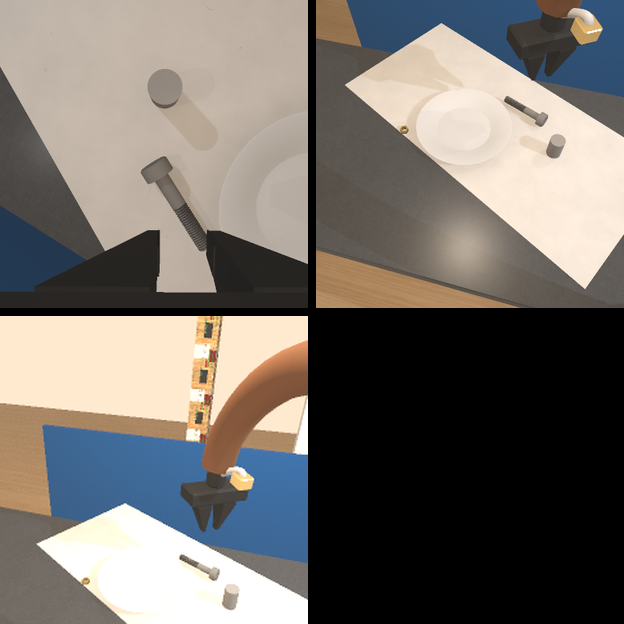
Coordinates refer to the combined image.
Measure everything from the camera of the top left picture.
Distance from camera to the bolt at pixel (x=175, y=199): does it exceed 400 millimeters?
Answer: no
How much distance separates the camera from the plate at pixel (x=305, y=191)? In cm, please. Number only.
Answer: 26
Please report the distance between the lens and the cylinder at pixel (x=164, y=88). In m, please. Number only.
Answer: 0.22
